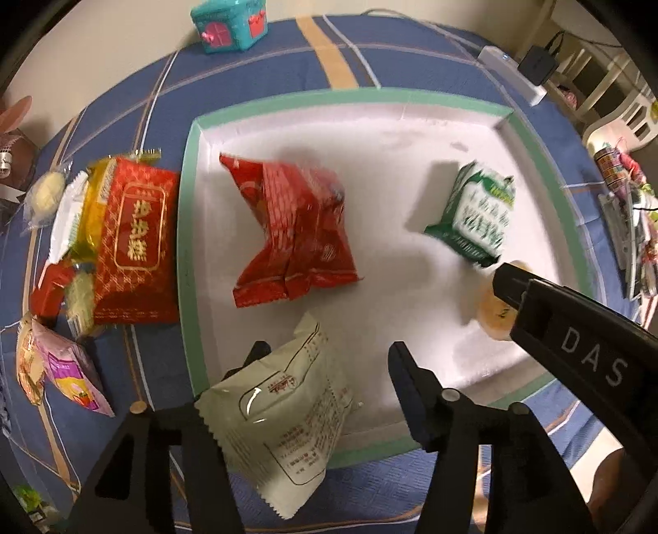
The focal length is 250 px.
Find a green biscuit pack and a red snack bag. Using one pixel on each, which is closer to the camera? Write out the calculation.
Green biscuit pack: pixel (477, 217), depth: about 13.0 cm
Red snack bag: pixel (292, 229), depth: about 10.8 cm
Compare the depths: 10.8 < 13.0
Closer to the camera: red snack bag
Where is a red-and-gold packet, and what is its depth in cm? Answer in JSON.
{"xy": [131, 242], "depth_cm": 12.2}
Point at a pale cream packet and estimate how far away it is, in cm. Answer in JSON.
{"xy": [284, 423], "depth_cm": 7.2}
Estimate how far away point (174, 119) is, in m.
0.175
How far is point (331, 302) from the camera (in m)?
0.146
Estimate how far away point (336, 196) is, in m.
0.123
